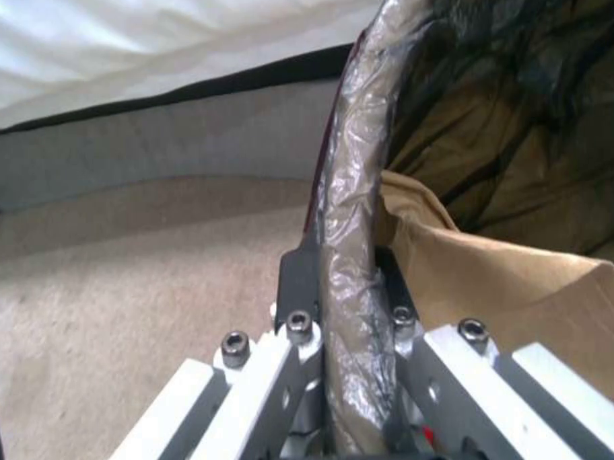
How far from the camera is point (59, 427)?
0.46m

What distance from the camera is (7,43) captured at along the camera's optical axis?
0.33 m

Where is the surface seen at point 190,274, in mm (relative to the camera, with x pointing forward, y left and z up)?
(565, 201, -57)

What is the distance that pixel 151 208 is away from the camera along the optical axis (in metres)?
0.62

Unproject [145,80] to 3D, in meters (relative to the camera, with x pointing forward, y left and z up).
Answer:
(0.369, 0.183, 0.128)

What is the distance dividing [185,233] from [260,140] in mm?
189

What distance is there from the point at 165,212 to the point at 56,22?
12.96 inches

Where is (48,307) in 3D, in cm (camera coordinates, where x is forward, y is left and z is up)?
(53.9, 43.3, -9.8)

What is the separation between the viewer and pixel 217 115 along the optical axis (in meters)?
0.53

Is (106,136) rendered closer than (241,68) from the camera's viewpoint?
No

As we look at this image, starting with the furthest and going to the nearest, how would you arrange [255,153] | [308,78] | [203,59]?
[255,153] → [308,78] → [203,59]

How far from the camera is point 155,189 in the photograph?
0.64 meters

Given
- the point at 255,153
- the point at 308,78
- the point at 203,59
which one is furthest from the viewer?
the point at 255,153

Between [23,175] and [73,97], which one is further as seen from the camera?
[23,175]

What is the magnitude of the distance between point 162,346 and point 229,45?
36.2 centimetres

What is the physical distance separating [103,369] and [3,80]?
32.1 centimetres

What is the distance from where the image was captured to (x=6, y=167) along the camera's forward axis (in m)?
0.57

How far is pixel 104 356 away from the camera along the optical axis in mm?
508

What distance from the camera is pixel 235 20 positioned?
330 mm

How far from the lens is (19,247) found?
59.1cm

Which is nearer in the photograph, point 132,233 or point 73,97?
point 73,97

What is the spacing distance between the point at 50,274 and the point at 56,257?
1.03 inches

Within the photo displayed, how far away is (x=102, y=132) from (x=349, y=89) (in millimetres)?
574
